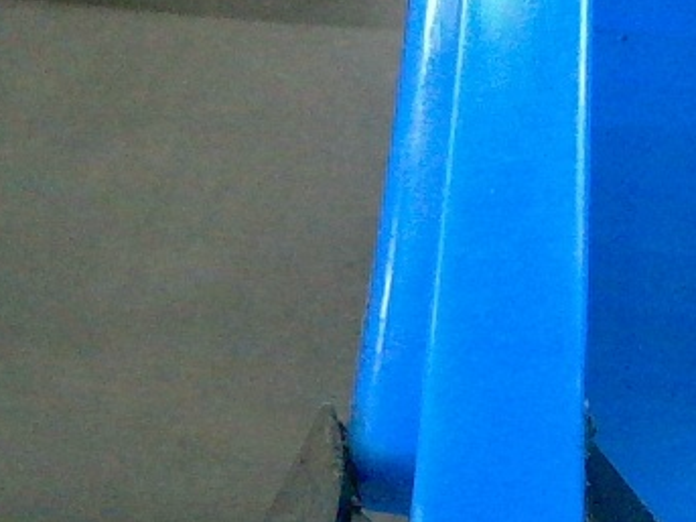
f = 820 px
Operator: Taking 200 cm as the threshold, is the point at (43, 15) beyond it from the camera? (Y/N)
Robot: N.
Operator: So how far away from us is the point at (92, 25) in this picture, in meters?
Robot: 0.884 m, roughly.
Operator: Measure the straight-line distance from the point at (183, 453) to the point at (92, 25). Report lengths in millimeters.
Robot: ~591 mm
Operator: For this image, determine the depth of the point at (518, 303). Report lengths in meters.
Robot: The depth is 0.077 m.
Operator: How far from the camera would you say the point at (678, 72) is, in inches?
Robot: Estimated at 11.2 in.
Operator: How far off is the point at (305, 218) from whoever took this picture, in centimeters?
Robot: Depth: 63.7 cm.
